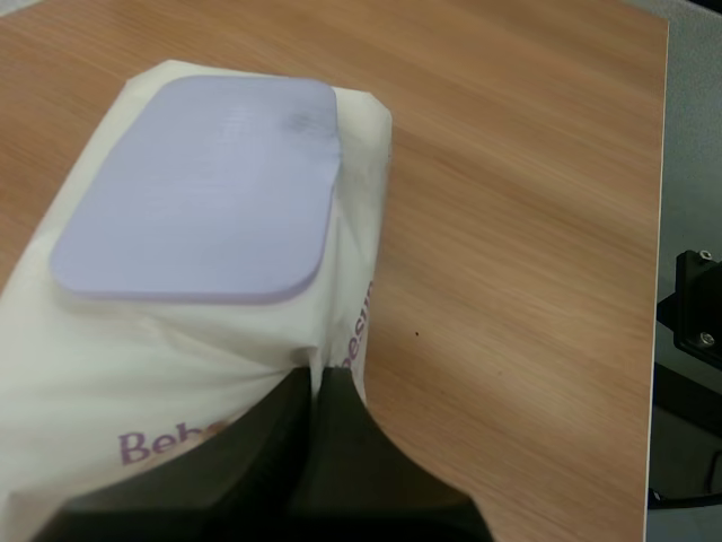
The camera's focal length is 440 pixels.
- Which object has the greater depth, the lid at [204, 186] or the spot at [52, 106]?
- The spot at [52, 106]
- Depth check: is the wrinkled wrapper at [79, 374] in front of the spot at [514, 385] from the camera's point of view?
- Yes
- At what distance from the camera does the spot at [359, 420] appear?
- Roughly 0.090 metres
- Compute the depth of the spot at [397, 416] in camera coordinates.
- Roughly 0.191 metres
- Estimate how far the wrinkled wrapper at [79, 374] lies from the lid at [204, 186] in the physical scene.
- Roughly 0.060 metres
- Distance of the spot at [420, 195] from the lens?
- Roughly 0.269 metres
- From this vantage point, how far off is the spot at [441, 183]?
- Roughly 0.280 metres
